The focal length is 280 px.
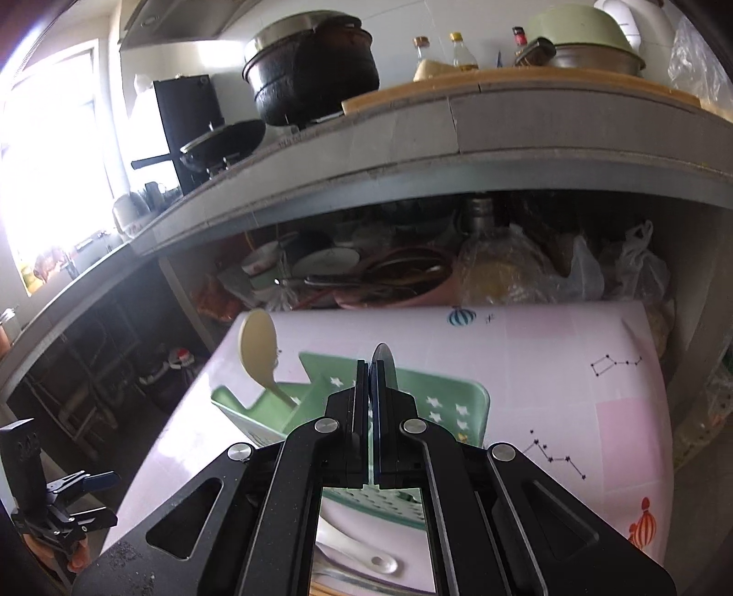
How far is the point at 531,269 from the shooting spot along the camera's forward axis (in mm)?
398

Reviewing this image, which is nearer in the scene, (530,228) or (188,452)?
(188,452)

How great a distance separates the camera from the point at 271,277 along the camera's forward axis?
0.812m

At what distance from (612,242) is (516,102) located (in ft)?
1.543

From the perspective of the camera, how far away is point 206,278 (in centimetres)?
89.3

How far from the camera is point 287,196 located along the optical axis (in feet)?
1.127

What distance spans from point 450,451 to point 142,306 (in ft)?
4.825

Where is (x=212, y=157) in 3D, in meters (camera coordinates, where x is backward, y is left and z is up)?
(-0.621, 0.456, 0.406)

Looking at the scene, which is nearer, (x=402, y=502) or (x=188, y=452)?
(x=402, y=502)

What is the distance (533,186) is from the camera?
0.826ft

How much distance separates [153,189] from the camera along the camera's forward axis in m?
1.053

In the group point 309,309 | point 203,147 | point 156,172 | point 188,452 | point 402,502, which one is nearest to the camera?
point 402,502

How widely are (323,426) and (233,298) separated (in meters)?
0.965

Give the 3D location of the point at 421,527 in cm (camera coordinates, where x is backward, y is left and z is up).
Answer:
(-17.1, -3.8, -18.2)

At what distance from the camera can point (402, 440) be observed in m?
0.077

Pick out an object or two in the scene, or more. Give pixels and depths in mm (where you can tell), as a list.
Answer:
- holder [458, 404]: 147 mm
- white spoon [362, 554]
- ladle [259, 344]: 215 mm
- thin metal spoon handle [383, 359]

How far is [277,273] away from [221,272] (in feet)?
1.007

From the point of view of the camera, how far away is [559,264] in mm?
413
